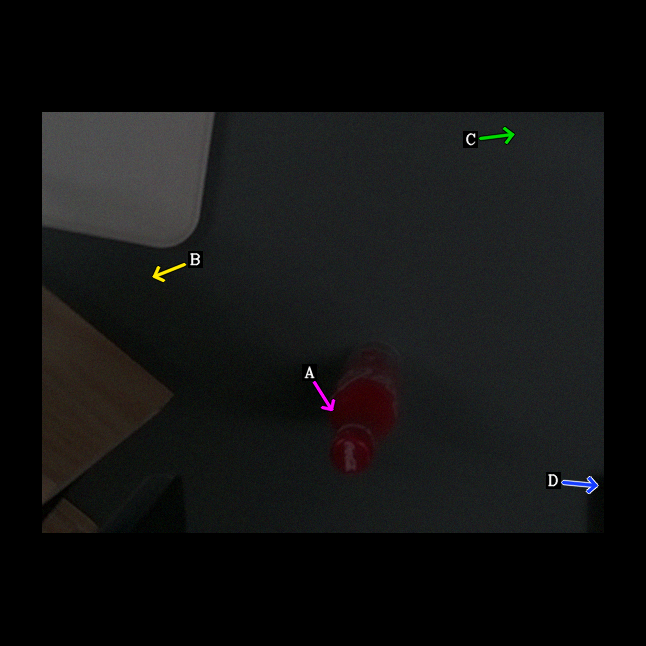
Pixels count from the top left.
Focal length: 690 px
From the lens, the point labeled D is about 13.5 centimetres away.
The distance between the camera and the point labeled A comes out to 52.3 centimetres.
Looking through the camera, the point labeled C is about 56.9 centimetres away.
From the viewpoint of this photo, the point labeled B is 64.9 centimetres away.
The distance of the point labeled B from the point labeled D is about 55.9 centimetres.
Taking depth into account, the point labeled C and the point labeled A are 28.0 centimetres apart.
